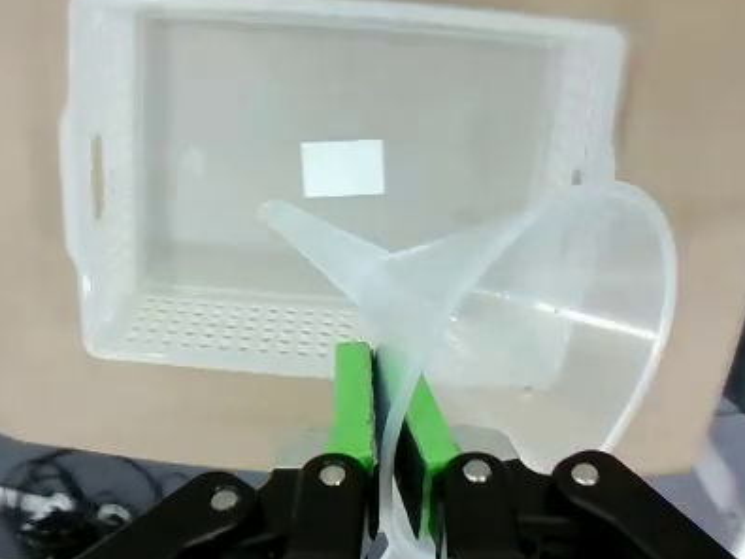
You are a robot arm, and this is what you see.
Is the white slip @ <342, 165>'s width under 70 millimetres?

yes

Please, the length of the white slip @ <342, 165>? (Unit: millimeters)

approx. 51 millimetres

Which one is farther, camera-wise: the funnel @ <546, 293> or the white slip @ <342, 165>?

the white slip

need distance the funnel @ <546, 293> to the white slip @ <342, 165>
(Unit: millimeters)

approx. 262 millimetres

